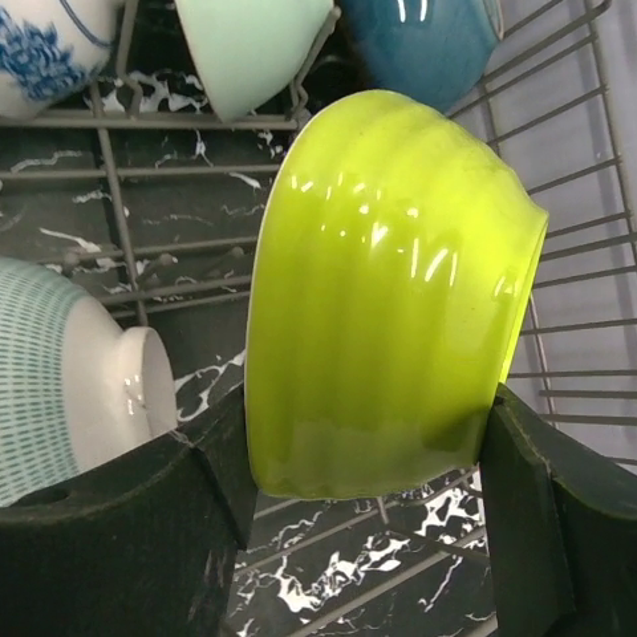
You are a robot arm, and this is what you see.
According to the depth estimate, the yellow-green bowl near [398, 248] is 0.11 m from the camera.
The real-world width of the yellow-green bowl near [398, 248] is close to 0.05 m.
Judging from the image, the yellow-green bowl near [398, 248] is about 0.09 m long.
